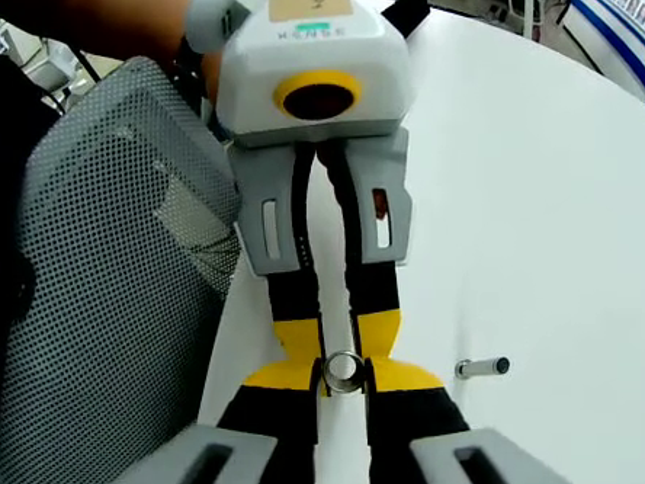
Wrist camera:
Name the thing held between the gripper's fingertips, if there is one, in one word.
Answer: Ring
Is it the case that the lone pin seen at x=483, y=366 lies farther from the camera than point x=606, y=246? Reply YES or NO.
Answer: NO
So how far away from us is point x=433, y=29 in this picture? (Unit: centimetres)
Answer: Estimated at 41.6 cm.
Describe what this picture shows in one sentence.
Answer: A gripper with black and yellow fingers holds a small metal ring over a white table, with a short metal cylinder lying to the right and a grey mesh surface on the left.
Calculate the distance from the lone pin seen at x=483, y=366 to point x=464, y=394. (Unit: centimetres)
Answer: approx 4.6 cm
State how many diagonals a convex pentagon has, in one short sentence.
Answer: A convex pentagon has five diagonals.
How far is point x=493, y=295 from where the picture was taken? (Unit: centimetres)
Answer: Roughly 23.0 cm.
